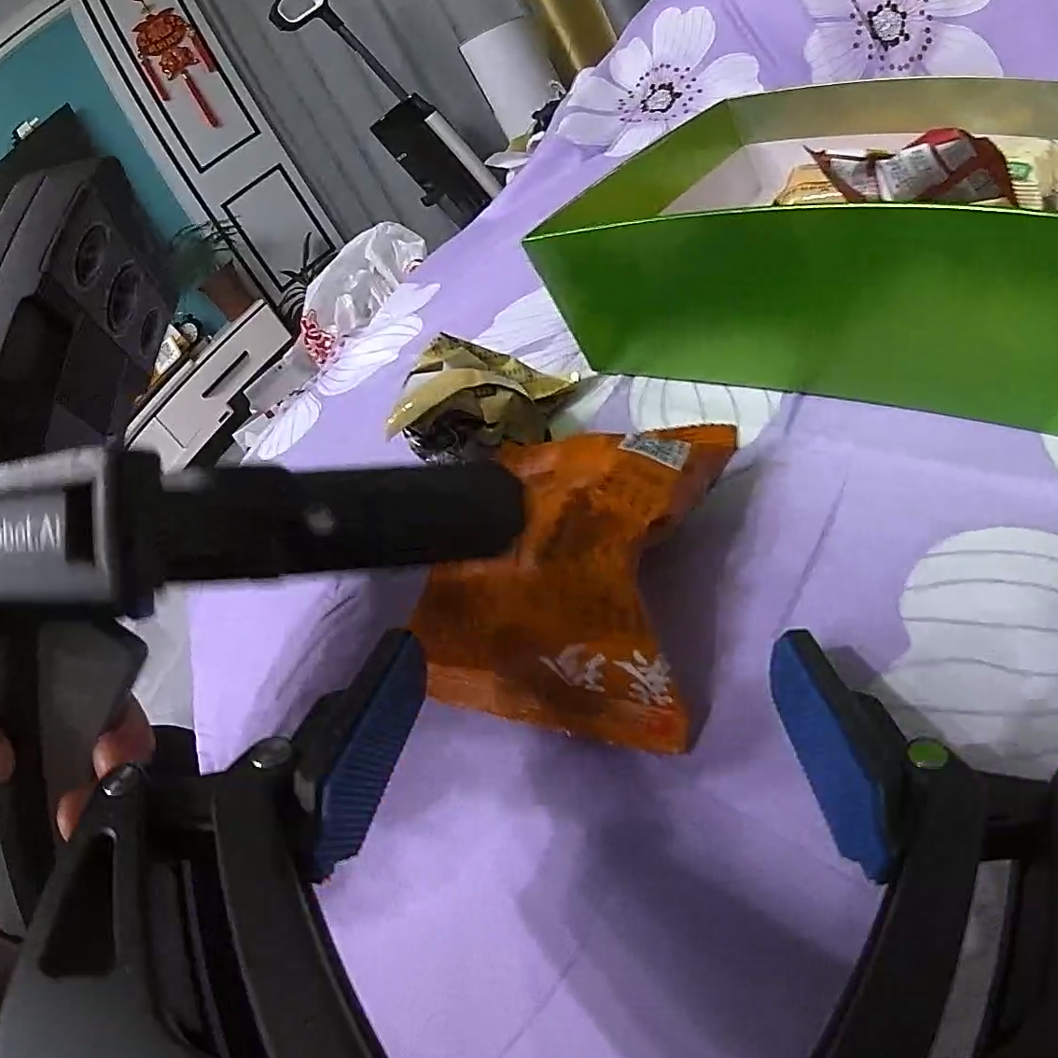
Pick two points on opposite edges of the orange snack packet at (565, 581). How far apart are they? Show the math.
Physical size ≈ 7.5 cm
Endpoints: (542, 726), (589, 433)
Size in pixels = sqrt((589 - 542)^2 + (726 - 433)^2) = 297 px
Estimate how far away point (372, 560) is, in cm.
8.8
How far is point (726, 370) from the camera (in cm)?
20.6
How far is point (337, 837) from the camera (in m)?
0.066
